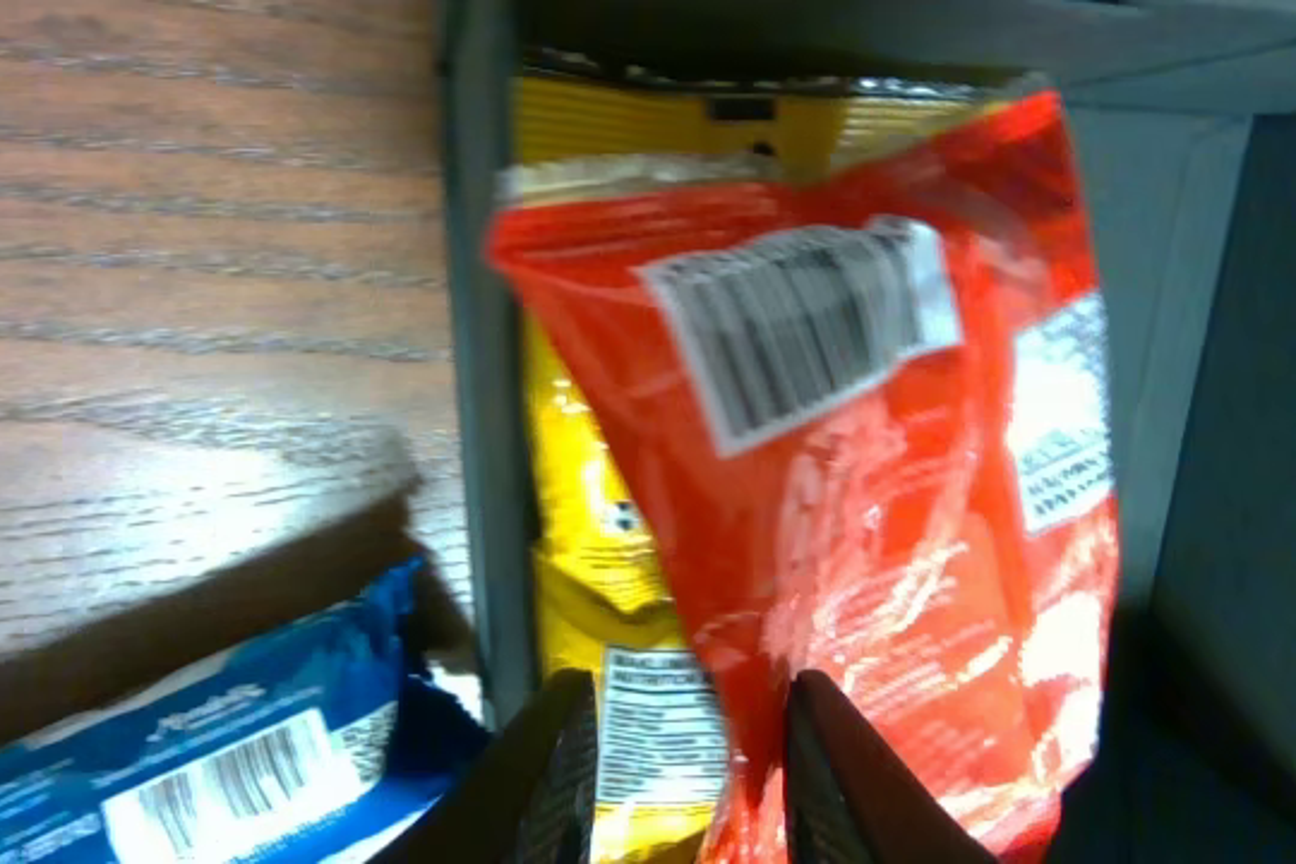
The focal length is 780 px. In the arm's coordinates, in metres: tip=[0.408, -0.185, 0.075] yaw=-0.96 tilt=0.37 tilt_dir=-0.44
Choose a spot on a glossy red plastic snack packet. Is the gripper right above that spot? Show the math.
Glossy red plastic snack packet: pixel (870, 529)
Where the gripper would land: (593, 556)
Offset right in the picture ≈ 0.026 m
Offset up in the picture ≈ 0.020 m
Picture right, in the arm's axes = (cos(yaw), sin(yaw)) = (cos(-0.96), sin(-0.96)) = (0.574, -0.819)
Picture up, in the arm's axes = (-sin(yaw), cos(yaw)) = (0.819, 0.574)
Move = offset right × picture right + offset up × picture up = 0.026 × (0.574, -0.819) + 0.020 × (0.819, 0.574) = (0.031, -0.010) m
Goal = tip + move = (0.408, -0.185) + (0.031, -0.010) = (0.439, -0.195) m
Distance to move = √(0.031² + (-0.010)²) = 0.033 m
Lined up (within 0.02 m)? 0.033 ≥ 0.02, so no
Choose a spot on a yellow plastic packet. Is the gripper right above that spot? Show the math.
Yellow plastic packet: pixel (570, 507)
Where the gripper would land: (593, 556)
Offset right in the picture ≈ -0.003 m
Offset up in the picture ≈ 0.010 m
Picture right, in the arm's axes = (cos(yaw), sin(yaw)) = (cos(-0.96), sin(-0.96)) = (0.574, -0.819)
Picture up, in the arm's axes = (-sin(yaw), cos(yaw)) = (0.819, 0.574)
Move = offset right × picture right + offset up × picture up = -0.003 × (0.574, -0.819) + 0.010 × (0.819, 0.574) = (0.006, 0.008) m
Goal = tip + move = (0.408, -0.185) + (0.006, 0.008) = (0.414, -0.177) m
Distance to move = √(0.006² + 0.008²) = 0.010 m
Lined up (within 0.02 m)? 0.010 < 0.02, so yes
